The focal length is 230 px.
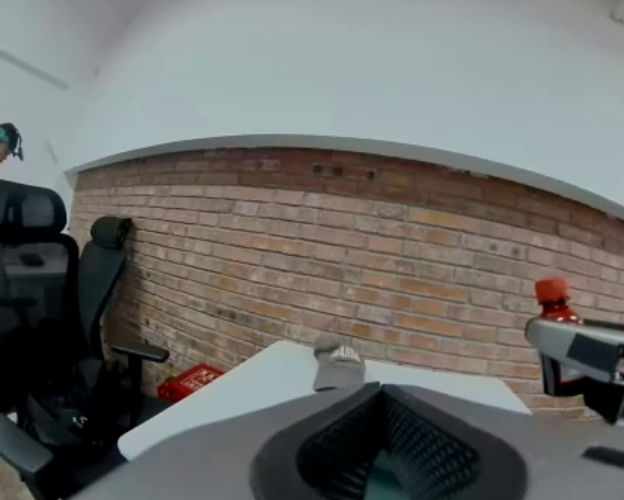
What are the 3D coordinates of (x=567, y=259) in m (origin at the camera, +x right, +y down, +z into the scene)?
(0.876, 0.011, 0.477)

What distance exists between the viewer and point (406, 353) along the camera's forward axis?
66.2 centimetres

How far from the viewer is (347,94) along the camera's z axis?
664 mm

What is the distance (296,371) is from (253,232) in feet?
1.738

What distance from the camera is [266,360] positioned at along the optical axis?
0.642m

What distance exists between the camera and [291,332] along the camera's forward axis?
2.670ft

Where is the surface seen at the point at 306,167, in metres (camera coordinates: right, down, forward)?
(-0.027, -0.303, 0.844)

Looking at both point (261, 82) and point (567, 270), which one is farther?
point (261, 82)

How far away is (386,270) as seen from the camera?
709 mm

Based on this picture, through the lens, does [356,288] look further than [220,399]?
Yes

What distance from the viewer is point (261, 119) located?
766mm

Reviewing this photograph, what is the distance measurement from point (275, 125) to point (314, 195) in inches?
10.63

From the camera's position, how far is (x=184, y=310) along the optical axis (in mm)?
1018

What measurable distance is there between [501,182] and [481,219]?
0.514 ft

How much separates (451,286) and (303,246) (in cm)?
52.5

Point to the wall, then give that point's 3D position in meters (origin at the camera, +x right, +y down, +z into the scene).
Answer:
[350, 235], at (0.127, -0.050, 0.763)

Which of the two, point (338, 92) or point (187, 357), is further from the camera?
point (187, 357)

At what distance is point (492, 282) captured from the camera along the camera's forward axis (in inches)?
22.82
